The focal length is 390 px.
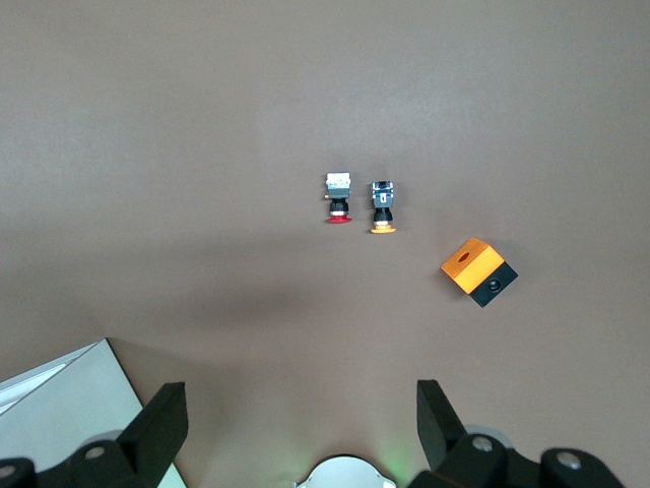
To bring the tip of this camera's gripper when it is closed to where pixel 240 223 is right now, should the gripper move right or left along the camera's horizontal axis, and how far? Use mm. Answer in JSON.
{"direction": "left", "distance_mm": 130}

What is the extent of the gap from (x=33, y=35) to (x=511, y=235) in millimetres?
796

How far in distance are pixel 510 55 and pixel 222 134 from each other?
44.8 cm

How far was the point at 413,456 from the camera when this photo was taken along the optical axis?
2.364 feet

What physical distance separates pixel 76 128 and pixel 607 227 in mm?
857

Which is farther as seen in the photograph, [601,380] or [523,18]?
[601,380]

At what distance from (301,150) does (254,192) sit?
0.099 metres

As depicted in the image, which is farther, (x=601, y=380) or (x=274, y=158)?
(x=601, y=380)

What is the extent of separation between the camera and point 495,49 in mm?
576

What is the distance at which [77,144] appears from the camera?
2.013 ft

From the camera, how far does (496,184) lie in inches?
24.25

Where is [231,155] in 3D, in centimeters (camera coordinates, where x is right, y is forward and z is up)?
(-15.1, 61.3, 14.1)

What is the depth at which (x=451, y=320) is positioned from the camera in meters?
0.664

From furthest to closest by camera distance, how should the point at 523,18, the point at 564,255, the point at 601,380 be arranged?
the point at 601,380
the point at 564,255
the point at 523,18

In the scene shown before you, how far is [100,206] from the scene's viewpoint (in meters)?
0.633

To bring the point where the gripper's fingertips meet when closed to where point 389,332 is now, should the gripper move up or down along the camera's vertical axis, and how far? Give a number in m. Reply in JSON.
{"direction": "down", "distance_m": 0.089}

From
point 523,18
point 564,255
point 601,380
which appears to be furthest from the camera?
point 601,380

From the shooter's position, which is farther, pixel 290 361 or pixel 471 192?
pixel 290 361

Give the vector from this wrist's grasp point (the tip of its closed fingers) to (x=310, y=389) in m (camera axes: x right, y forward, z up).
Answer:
(-0.020, 0.531, -0.196)

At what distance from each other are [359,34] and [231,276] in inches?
16.67

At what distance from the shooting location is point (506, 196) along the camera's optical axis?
61.9 centimetres

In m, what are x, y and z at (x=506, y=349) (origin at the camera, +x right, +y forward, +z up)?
(0.308, 0.673, -0.178)

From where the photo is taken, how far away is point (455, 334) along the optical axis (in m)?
0.669

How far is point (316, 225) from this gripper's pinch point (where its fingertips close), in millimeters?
479

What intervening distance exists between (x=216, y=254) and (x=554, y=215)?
0.548 meters

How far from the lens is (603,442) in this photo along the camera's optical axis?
2.314 feet

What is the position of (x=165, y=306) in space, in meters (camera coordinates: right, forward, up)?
(-0.276, 0.665, -0.103)
